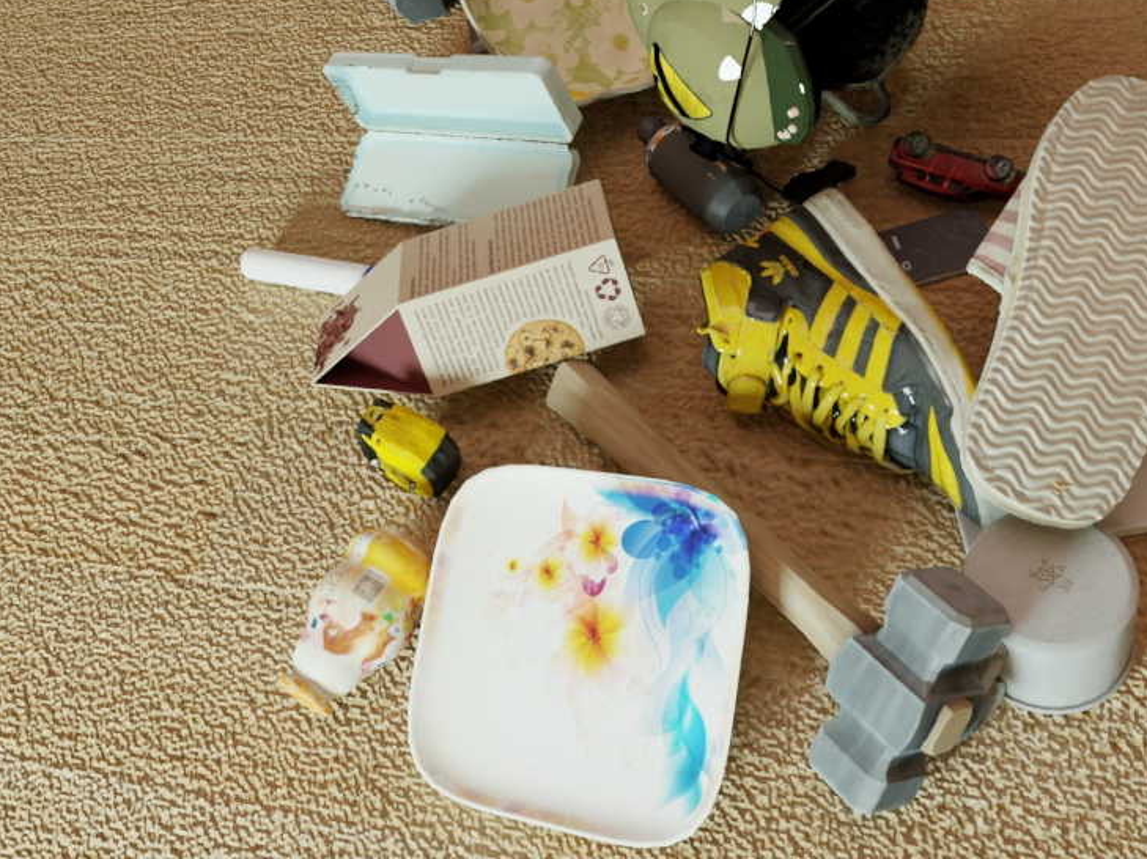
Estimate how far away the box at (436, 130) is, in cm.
100.8
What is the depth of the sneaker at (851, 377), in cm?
81.6
